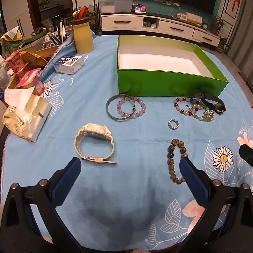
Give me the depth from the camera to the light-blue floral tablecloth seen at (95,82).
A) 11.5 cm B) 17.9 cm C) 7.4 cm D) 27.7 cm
D
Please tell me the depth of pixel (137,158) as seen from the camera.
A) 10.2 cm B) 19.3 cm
B
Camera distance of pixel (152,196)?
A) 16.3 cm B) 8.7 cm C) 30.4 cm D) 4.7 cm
A
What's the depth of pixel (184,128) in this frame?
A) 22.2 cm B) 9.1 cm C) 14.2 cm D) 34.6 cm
A
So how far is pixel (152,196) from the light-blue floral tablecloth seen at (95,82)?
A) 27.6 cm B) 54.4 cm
A
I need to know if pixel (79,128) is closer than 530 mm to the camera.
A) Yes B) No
A
